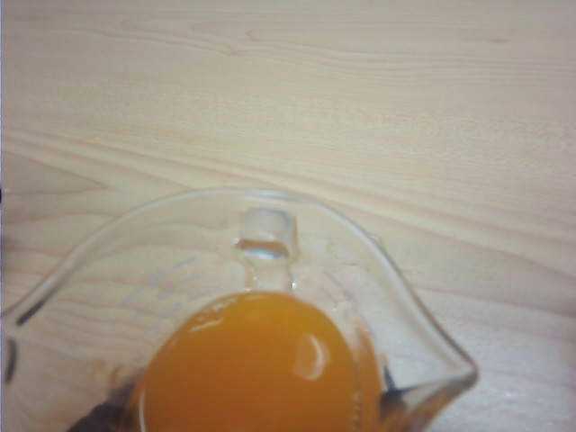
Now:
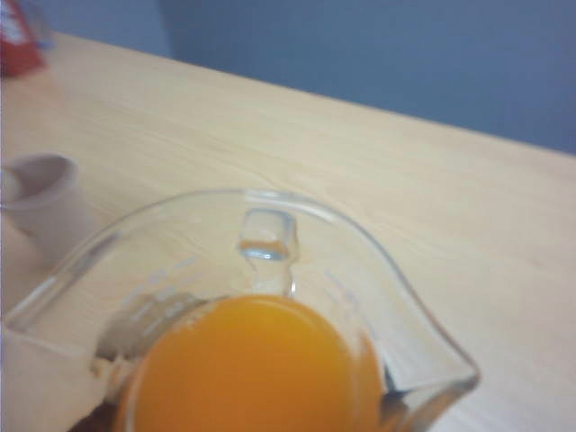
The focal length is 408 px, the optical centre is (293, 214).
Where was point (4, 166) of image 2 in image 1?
out of view
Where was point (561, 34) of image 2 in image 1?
out of view
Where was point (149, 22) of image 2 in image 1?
out of view
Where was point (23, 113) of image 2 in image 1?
out of view
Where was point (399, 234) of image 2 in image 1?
[298, 48]
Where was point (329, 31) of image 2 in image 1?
out of view
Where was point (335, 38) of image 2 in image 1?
out of view
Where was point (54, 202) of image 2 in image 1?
out of view
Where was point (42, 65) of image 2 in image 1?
out of view
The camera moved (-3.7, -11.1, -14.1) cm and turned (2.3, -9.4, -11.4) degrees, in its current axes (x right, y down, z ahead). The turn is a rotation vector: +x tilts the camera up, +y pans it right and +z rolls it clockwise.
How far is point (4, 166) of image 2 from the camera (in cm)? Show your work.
In image 1: out of view, so can't triangulate
Depth ≈ 34.7 cm
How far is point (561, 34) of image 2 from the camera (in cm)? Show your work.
In image 1: out of view, so can't triangulate
Depth ≈ 117.5 cm
